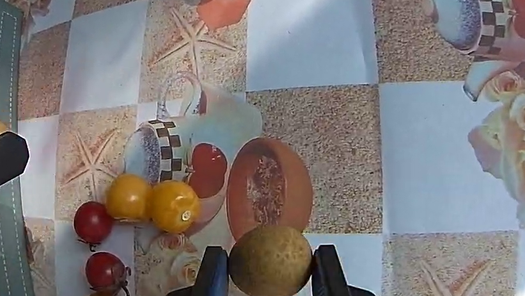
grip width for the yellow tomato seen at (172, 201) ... 2.3 centimeters
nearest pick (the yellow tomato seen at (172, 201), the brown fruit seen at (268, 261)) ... The brown fruit
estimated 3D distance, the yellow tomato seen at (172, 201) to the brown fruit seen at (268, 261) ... 7.7 centimeters
